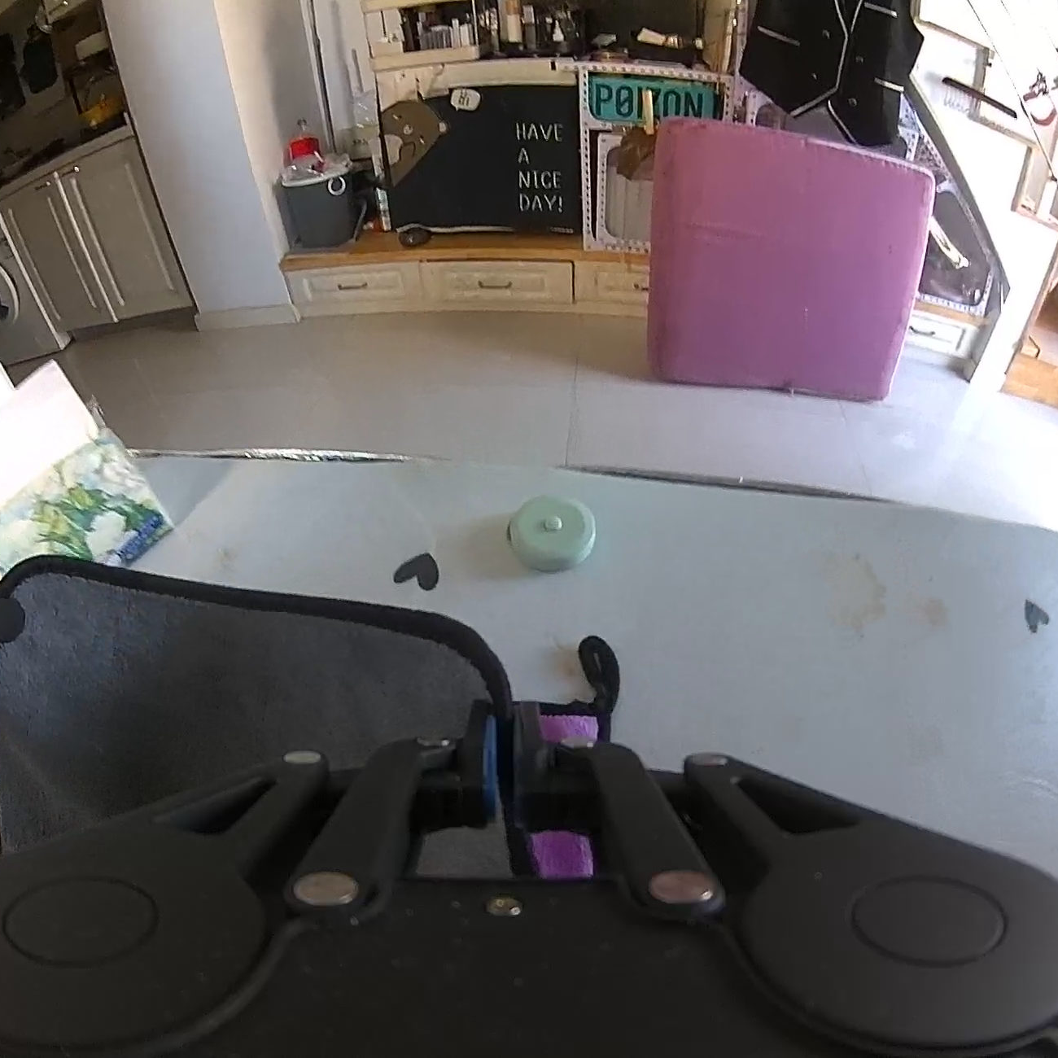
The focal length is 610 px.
Prompt: I'm about to grab the small green round case. How wide is it? I need it in cm. Just the number.
Response: 5.1

